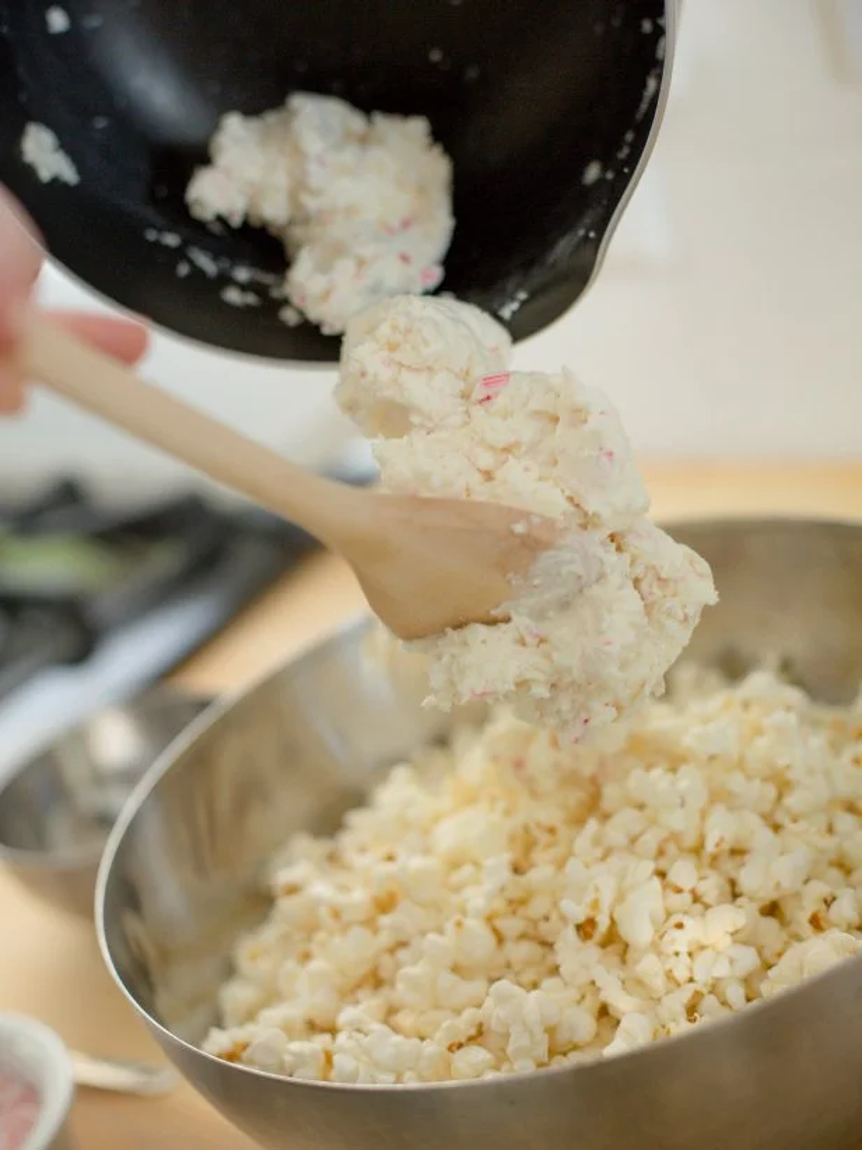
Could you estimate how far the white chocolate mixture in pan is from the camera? 71.0 cm
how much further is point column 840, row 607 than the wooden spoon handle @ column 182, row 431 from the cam 14.7 cm
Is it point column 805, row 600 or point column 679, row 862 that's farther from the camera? Point column 805, row 600
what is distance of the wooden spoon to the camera 65.1 cm
